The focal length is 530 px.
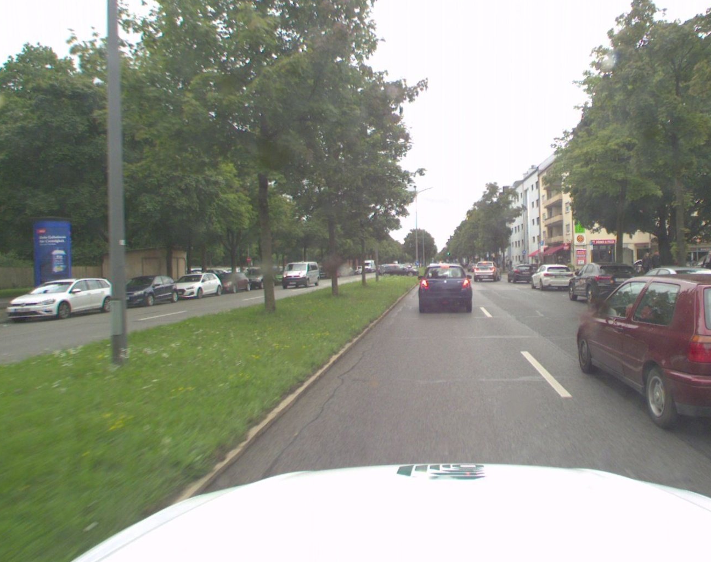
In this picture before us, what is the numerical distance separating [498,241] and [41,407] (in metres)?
73.4

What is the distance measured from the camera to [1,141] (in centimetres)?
2878

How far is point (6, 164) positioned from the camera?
93.3ft

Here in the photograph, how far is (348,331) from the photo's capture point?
10.7m

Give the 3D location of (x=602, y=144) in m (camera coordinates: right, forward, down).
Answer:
(10.85, 21.69, -5.90)

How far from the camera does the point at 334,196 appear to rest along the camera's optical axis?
17954mm

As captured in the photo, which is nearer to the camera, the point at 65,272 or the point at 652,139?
the point at 652,139

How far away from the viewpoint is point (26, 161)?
32484mm

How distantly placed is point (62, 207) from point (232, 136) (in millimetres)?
26572

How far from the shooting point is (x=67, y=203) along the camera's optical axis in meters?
33.6

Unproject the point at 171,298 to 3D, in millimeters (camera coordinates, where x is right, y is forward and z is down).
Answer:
(-9116, 29064, 857)

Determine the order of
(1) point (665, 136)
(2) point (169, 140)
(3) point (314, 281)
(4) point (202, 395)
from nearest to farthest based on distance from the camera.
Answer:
(4) point (202, 395) < (2) point (169, 140) < (1) point (665, 136) < (3) point (314, 281)

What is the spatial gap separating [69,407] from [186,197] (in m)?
25.5

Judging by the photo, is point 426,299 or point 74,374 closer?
point 74,374

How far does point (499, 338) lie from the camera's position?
10.4 meters

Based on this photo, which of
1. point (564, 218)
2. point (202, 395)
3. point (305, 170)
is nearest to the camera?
point (202, 395)

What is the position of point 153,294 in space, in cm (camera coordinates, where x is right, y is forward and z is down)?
(-930, 2707, 62)

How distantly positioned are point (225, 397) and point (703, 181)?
3650cm

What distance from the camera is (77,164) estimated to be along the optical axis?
28236 millimetres

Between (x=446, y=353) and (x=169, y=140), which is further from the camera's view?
(x=169, y=140)

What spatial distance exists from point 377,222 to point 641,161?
14450 mm

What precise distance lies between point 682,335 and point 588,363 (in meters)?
2.88

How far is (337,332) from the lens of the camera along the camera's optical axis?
10.4m
